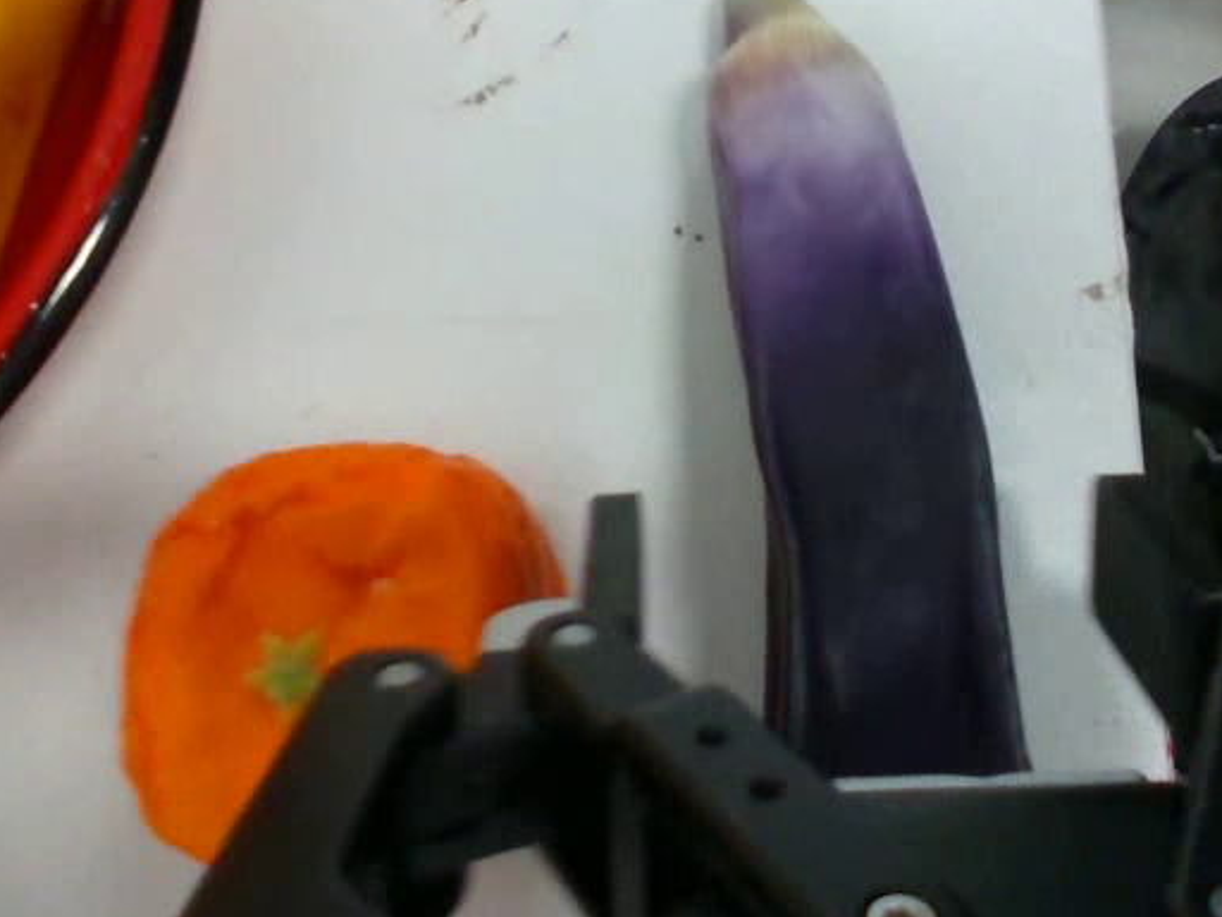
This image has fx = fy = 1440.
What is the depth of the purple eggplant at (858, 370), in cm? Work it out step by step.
True size: about 3.2 cm
Edge pixels: (748, 384), (966, 357)
Size in pixels = sqrt((966 - 748)^2 + (384 - 357)^2) = 220 px
Depth = focal length * true size / size in pixels = 1440 * 3.2 / 220 = 20.9 cm
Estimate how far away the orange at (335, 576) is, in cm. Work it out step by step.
True size: about 5.1 cm
Edge pixels: (121, 740), (482, 465)
Size in pixels = sqrt((482 - 121)^2 + (740 - 465)^2) = 454 px
Depth = focal length * true size / size in pixels = 1440 * 5.1 / 454 = 16.2 cm
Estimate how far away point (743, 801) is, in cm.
10.6
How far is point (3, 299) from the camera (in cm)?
20.4
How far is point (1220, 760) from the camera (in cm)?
11.2
